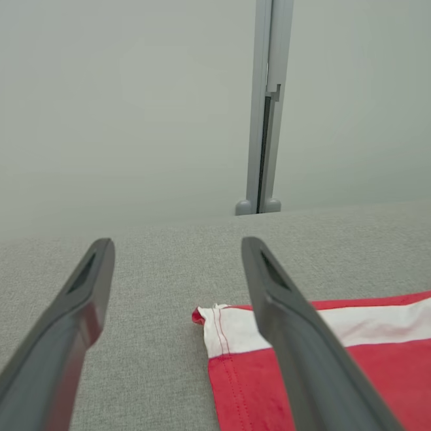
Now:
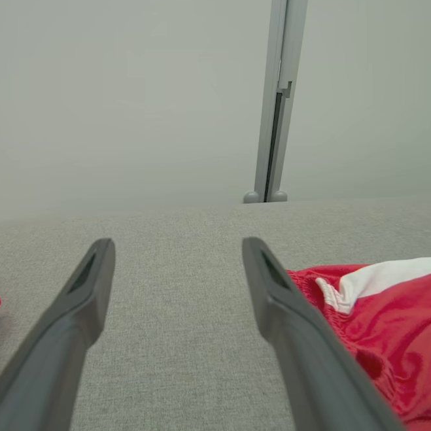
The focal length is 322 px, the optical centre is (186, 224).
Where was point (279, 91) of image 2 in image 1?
[268, 95]
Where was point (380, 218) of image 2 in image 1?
[383, 228]
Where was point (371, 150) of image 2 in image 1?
[365, 153]
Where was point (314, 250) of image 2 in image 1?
[315, 269]
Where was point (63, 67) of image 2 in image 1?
[39, 77]
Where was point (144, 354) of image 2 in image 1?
[122, 412]
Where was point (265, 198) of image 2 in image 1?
[257, 207]
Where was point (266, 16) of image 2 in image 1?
[251, 16]
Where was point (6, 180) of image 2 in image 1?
out of view
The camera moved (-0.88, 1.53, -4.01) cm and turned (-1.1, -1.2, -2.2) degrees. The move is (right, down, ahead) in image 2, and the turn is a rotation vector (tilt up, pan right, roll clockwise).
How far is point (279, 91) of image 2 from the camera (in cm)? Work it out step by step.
In image 1: (268, 95)
Lens distortion: small
Corrected for the turn = (268, 95) rotated by (1.1, 1.2, 2.2) degrees = (281, 90)
Shift in x = 281 - 279 = 2 px, too small to triangulate
Depth ≈ 71.6 cm
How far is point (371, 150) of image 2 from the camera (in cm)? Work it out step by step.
In image 1: (365, 153)
Lens distortion: small
Corrected for the turn = (365, 153) rotated by (1.1, 1.2, 2.2) degrees = (377, 153)
Shift in x = 377 - 371 = 6 px, too small to triangulate
Depth ≈ 78.9 cm
